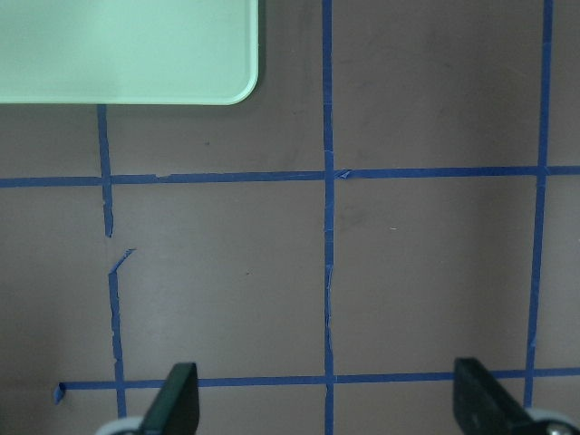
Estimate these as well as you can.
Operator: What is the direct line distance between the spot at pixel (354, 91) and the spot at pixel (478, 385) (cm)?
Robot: 37.5
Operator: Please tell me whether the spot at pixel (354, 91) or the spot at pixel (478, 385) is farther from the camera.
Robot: spot at pixel (354, 91)
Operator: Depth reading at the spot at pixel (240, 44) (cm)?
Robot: 44.3
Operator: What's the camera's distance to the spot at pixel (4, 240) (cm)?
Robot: 46.4
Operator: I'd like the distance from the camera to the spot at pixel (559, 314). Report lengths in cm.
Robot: 49.0
